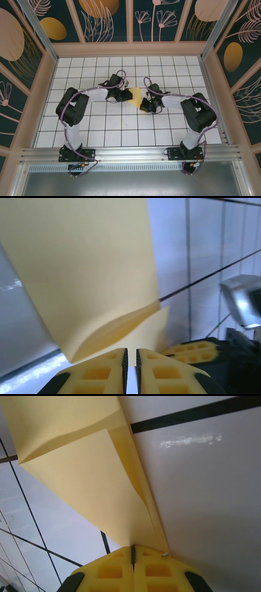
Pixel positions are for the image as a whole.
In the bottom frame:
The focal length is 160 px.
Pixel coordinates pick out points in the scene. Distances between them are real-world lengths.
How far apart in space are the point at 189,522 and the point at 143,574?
0.028m

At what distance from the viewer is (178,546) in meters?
0.076

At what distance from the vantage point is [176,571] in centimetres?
6.3

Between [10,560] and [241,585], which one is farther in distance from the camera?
[10,560]

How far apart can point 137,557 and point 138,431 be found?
5.6cm

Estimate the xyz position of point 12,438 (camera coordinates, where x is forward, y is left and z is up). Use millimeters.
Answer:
(125, 92, 45)

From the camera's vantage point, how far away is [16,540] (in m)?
0.233

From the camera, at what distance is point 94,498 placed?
0.095 metres

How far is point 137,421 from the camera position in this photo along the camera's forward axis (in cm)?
6.4

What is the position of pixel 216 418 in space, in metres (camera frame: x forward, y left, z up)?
(0.050, -0.027, 0.024)

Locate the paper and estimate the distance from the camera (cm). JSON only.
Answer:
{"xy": [81, 477], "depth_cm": 9.5}

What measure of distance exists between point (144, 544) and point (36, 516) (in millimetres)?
121

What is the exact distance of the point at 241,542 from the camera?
0.195 ft

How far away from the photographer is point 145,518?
79mm

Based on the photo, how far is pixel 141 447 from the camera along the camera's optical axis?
2.66 inches

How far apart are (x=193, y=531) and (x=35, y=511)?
14.7cm

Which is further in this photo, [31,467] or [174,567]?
[31,467]
